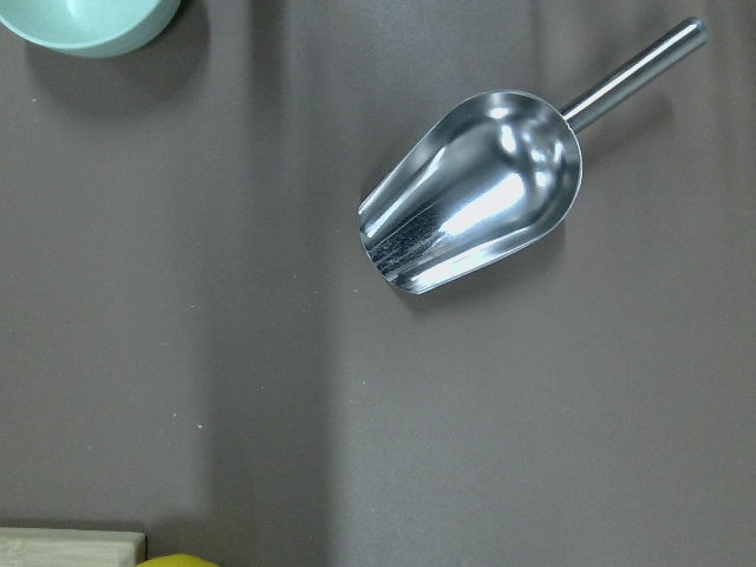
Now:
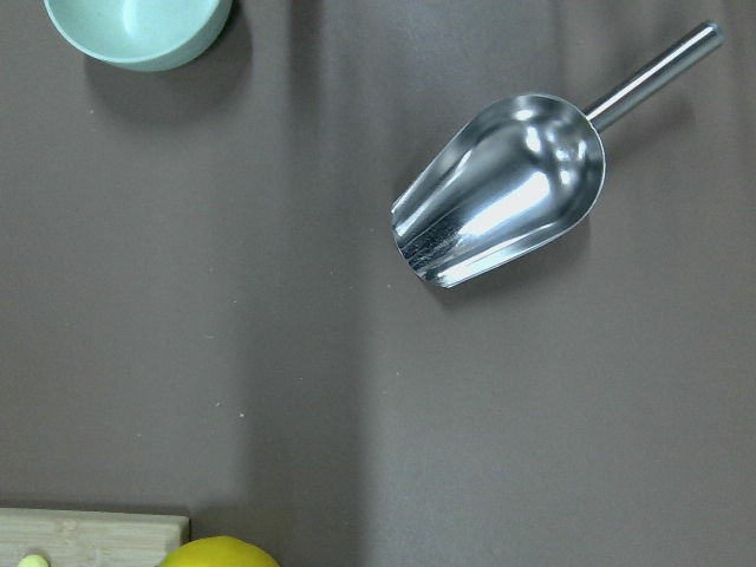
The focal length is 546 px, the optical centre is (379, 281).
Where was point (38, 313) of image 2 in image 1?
out of view
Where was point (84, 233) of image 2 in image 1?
out of view
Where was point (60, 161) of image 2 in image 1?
out of view
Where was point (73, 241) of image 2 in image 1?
out of view
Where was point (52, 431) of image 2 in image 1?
out of view
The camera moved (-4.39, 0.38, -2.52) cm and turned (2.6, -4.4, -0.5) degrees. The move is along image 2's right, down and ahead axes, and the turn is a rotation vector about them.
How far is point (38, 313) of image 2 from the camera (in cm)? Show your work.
Same point in image 1: out of view, so can't triangulate
Estimated depth ≈ 43.8 cm
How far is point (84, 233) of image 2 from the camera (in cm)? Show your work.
Same point in image 1: out of view, so can't triangulate
Estimated depth ≈ 43.8 cm
